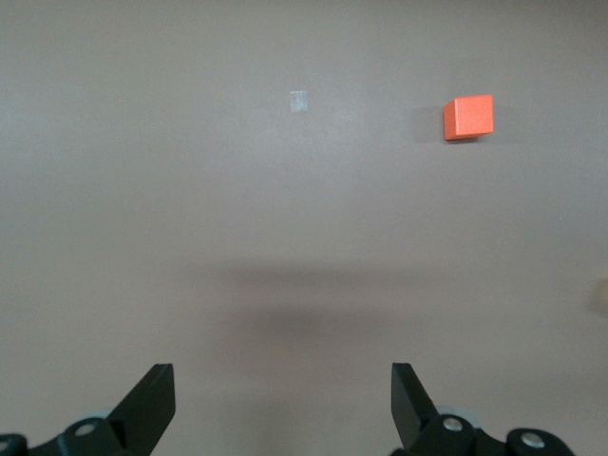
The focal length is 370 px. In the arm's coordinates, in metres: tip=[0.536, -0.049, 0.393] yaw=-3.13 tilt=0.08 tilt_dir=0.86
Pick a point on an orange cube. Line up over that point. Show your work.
Orange cube: at (468, 117)
Where the gripper would land: (314, 233)
Error right in the picture ≈ 0.209 m
Error up in the picture ≈ 0.161 m
Picture right, in the arm's axes = (cos(yaw), sin(yaw)) = (cos(-3.13), sin(-3.13)) = (-1.000, -0.012)
Picture up, in the arm's axes = (-sin(yaw), cos(yaw)) = (0.012, -1.000)
Move = error right × picture right + error up × picture up = 0.209 × (-1.000, -0.012) + 0.161 × (0.012, -1.000) = (-0.207, -0.164) m
Goal = tip + move = (0.536, -0.049) + (-0.207, -0.164) = (0.329, -0.213) m
Distance to move = √((-0.207)² + (-0.164)²) = 0.264 m
Lined up before the move (within 0.02 m)? 0.264 ≥ 0.02, so no
